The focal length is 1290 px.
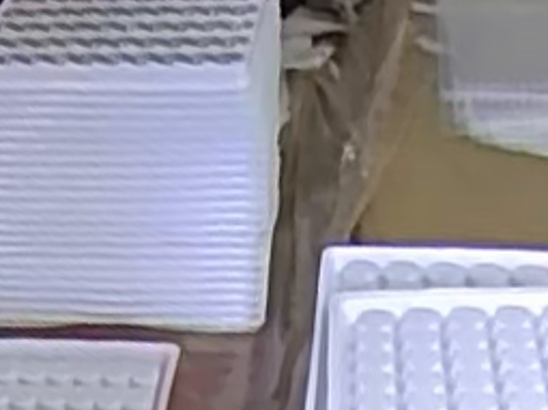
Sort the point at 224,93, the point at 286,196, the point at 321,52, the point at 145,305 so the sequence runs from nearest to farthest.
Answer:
the point at 224,93 → the point at 145,305 → the point at 286,196 → the point at 321,52

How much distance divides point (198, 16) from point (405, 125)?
0.373 feet

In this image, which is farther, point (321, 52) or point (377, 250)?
point (321, 52)

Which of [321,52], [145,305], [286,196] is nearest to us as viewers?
[145,305]

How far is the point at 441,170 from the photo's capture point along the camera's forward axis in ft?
1.861

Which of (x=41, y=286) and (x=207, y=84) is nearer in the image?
(x=207, y=84)

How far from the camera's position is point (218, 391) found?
519mm

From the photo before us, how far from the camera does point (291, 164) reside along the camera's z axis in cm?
64.3

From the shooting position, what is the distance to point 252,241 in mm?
543

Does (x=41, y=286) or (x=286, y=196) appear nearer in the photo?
(x=41, y=286)

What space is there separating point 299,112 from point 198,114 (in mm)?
188

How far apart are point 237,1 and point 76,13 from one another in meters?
0.071

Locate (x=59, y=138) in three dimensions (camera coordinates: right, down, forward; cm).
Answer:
(-8.7, -2.7, 52.1)

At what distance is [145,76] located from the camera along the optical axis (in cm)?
51.0

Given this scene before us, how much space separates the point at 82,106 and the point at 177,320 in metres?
0.106

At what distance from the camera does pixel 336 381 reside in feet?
1.452

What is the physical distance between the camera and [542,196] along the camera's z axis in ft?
1.825

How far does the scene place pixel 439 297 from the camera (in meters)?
0.475

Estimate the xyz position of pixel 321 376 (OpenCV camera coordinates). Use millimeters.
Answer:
(16, 59, 452)

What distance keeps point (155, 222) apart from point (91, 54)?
0.075m

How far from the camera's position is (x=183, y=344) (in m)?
0.549

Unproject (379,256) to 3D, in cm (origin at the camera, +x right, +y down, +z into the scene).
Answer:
(4.0, 2.0, 50.8)

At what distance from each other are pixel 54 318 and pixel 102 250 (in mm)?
39
